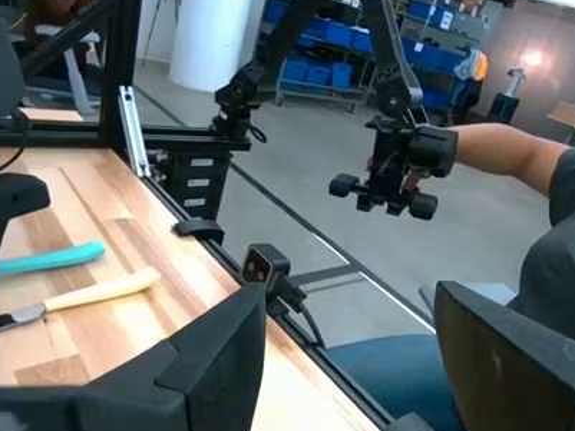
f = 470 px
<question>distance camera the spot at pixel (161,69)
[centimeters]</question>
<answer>463.2 cm</answer>
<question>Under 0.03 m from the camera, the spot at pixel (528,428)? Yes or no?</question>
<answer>No</answer>
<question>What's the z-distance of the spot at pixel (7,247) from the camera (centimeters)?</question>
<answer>48.7 cm</answer>
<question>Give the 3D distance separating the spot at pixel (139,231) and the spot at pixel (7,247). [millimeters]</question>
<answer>141 mm</answer>
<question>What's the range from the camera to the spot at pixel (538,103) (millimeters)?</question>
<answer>4219 mm</answer>
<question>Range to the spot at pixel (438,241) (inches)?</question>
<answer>116.4 in</answer>
